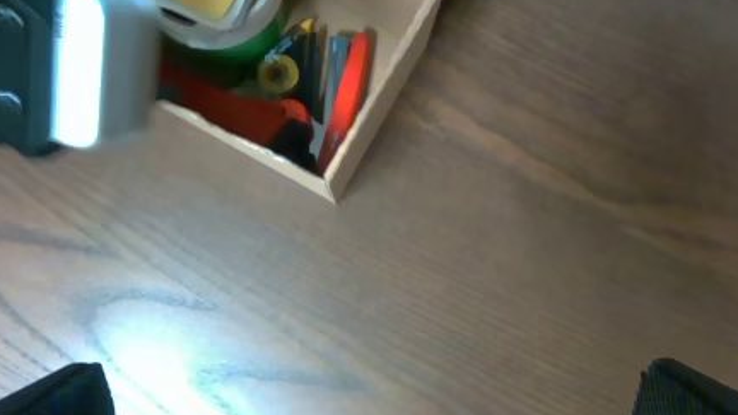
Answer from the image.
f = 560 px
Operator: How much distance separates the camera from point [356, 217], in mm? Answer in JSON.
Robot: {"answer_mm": 391}
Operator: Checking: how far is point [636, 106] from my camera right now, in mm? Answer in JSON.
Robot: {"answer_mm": 403}
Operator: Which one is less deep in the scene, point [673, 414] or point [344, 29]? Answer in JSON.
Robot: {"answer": "point [673, 414]"}
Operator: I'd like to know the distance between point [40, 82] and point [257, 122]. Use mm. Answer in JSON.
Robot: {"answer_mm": 215}
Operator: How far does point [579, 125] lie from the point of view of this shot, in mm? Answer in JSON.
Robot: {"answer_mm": 401}
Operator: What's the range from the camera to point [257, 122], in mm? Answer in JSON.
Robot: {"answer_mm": 358}
